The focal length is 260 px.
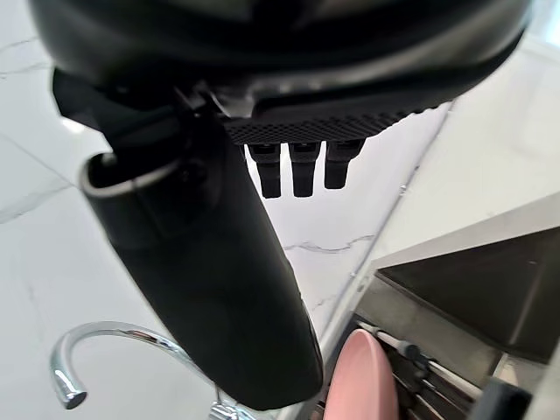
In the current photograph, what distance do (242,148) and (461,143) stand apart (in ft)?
1.783

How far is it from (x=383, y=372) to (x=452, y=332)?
0.606 ft

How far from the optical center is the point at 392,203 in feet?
1.869

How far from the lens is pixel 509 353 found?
306 mm

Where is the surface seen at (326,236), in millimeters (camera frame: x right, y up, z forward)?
(93, -51, 564)

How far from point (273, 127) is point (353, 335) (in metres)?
0.312

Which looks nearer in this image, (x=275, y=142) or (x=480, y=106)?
(x=275, y=142)

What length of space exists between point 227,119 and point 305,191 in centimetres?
11.4

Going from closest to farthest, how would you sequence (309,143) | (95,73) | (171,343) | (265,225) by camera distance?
(95,73), (265,225), (309,143), (171,343)

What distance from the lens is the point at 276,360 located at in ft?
0.255

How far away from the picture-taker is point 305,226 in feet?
1.881

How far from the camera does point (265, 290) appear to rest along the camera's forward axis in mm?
67

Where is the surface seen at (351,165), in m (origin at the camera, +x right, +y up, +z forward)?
(0.154, 0.108, 0.598)

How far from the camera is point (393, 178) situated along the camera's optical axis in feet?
1.913

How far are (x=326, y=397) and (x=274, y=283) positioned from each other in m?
0.360

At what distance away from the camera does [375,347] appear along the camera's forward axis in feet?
0.863

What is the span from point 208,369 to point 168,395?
1.858 feet

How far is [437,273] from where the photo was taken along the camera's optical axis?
0.778ft

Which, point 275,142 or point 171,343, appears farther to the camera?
point 171,343

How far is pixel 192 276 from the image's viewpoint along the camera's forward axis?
5.8 cm

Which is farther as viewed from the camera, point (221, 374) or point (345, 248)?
point (345, 248)

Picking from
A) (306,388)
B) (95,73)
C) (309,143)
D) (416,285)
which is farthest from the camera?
(416,285)

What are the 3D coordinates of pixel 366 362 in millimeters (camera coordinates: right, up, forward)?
(86, -155, 273)
